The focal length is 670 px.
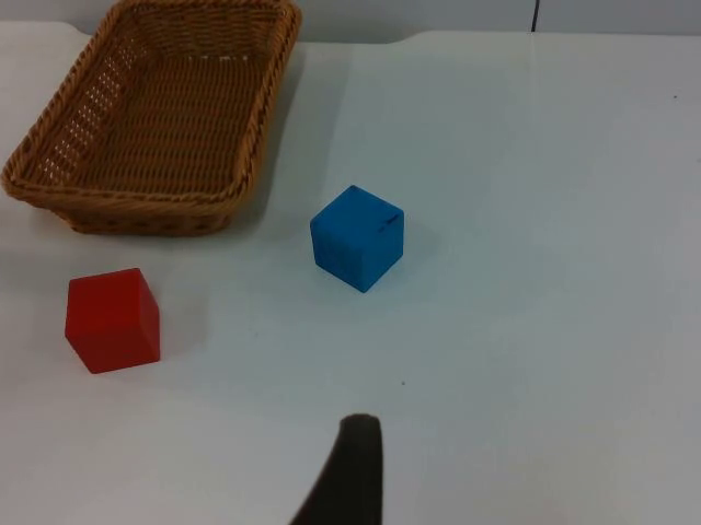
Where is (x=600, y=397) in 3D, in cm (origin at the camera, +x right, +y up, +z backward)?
(16.1, -7.4, -43.1)

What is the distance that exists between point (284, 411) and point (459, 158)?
283mm

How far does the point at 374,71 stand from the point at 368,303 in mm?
299

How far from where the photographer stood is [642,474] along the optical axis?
1.303 feet

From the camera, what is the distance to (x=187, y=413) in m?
0.44

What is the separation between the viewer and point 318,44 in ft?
2.36

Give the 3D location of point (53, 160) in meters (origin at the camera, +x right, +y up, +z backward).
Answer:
(-0.241, 0.099, -0.549)

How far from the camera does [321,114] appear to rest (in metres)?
0.64

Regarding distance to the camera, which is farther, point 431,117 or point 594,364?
point 431,117

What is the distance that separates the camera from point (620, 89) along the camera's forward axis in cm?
63.7

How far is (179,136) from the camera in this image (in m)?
0.61

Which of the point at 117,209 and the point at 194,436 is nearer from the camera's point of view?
the point at 194,436

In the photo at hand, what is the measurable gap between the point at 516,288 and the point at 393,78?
0.29 metres

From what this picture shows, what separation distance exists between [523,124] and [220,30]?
31.3 centimetres

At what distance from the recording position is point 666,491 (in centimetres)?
39.0

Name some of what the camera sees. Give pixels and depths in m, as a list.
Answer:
- basket [154,109]: 0.642 m
- red cube [113,319]: 0.430 m

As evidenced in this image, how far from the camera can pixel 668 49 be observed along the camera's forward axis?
26.48 inches

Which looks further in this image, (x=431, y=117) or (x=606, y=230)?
(x=431, y=117)
